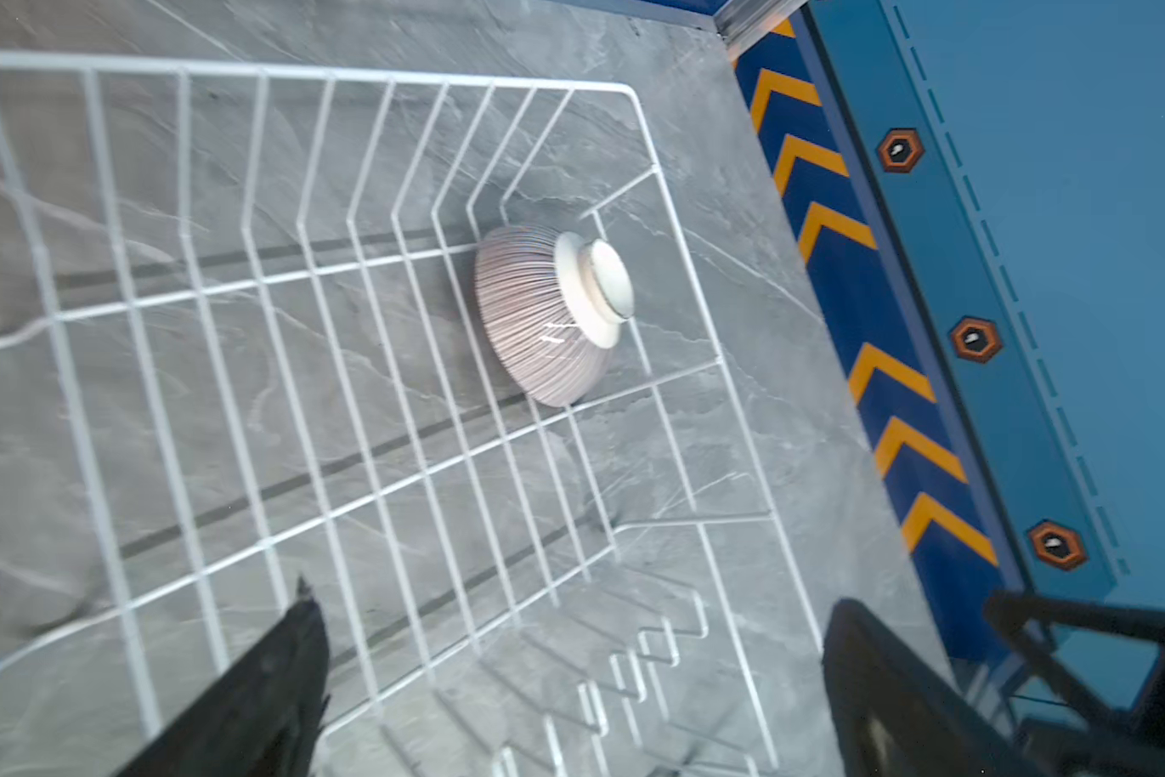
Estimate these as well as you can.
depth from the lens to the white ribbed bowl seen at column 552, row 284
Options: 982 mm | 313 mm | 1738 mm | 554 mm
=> 313 mm
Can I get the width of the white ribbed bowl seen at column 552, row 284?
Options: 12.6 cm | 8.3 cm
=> 8.3 cm
